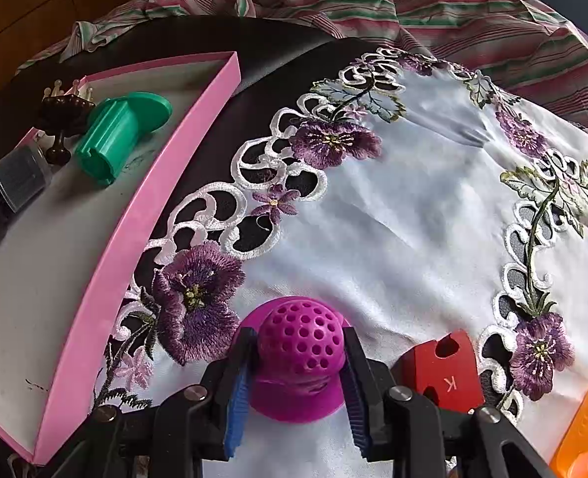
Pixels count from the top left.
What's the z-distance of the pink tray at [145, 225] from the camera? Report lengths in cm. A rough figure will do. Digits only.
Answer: 15
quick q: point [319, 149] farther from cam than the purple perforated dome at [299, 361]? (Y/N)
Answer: Y.
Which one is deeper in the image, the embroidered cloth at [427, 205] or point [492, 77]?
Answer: point [492, 77]
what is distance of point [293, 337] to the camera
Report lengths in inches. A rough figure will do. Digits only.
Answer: 4
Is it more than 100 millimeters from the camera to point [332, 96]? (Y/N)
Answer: Y.
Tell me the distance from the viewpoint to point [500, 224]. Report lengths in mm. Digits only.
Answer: 169
